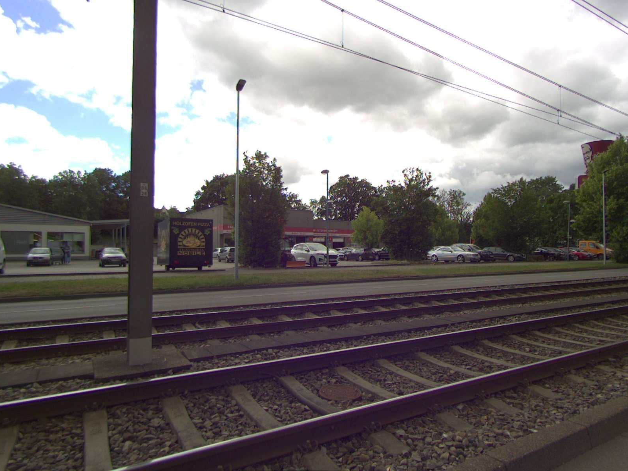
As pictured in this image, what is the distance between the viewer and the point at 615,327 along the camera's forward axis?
275 inches

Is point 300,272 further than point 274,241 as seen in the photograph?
No

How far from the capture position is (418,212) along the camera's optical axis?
30.6m

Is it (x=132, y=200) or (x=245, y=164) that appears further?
(x=245, y=164)

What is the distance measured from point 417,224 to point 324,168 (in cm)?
1046

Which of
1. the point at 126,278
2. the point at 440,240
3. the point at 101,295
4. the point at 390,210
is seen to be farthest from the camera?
the point at 440,240

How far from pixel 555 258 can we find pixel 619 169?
33.5 feet

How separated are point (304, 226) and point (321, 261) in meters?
45.7

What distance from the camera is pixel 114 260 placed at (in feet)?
94.0

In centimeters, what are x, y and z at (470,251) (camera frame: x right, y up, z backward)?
(1341, -131, -3341)

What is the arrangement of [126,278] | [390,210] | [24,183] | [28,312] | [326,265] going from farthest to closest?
1. [24,183]
2. [390,210]
3. [326,265]
4. [28,312]
5. [126,278]

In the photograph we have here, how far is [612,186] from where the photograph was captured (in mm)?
37105

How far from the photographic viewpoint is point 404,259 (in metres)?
29.5

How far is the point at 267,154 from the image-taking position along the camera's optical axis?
25.2 meters

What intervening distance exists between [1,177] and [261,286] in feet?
281

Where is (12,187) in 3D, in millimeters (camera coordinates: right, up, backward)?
(-60689, 9412, -76609)

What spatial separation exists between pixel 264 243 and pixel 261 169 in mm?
4719

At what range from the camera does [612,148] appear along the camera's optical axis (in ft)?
128

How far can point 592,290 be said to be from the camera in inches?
479

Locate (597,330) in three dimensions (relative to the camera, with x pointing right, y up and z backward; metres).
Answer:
(4.81, -1.55, -6.67)

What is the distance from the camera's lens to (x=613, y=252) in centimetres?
3881

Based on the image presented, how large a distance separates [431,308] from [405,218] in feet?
73.1

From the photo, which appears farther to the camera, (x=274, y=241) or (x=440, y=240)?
(x=440, y=240)
